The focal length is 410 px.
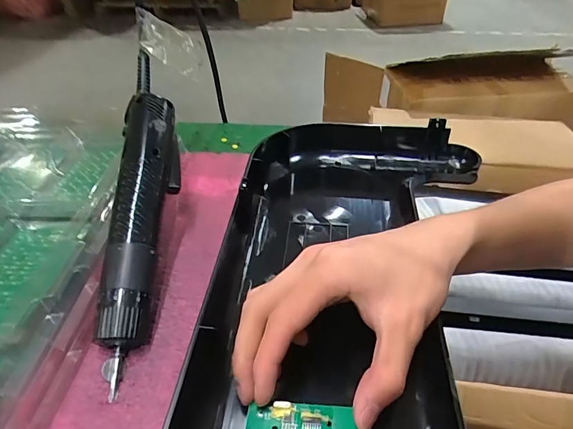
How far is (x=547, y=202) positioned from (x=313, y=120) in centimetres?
247.5

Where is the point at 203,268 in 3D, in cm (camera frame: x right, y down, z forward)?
(-6.4, 4.2, 32.0)

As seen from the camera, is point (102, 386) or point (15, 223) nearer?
point (102, 386)

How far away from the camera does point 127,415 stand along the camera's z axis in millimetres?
236

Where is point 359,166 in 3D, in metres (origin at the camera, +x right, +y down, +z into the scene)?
(0.073, -0.048, 0.412)

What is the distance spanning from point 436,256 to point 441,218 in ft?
0.143

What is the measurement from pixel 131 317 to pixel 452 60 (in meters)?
1.115

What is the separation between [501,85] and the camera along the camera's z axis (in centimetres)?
116.3

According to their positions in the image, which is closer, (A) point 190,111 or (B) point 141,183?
(B) point 141,183

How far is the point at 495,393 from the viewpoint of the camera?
483mm

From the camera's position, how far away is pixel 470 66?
3.714ft

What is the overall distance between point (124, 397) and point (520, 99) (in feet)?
3.975

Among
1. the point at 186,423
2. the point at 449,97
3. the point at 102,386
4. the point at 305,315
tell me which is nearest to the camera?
the point at 305,315

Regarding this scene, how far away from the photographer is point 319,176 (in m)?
0.418

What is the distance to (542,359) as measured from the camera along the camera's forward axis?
58.7 centimetres

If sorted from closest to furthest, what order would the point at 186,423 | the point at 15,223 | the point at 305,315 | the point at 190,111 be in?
the point at 305,315
the point at 186,423
the point at 15,223
the point at 190,111

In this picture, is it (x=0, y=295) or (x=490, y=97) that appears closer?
(x=0, y=295)

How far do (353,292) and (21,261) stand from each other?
23.7 cm

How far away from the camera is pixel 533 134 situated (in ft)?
3.664

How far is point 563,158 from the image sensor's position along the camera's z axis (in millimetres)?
1150

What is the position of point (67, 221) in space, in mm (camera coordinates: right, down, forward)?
(-169, 5, 319)

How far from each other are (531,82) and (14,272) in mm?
1333

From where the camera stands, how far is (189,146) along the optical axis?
0.475 meters
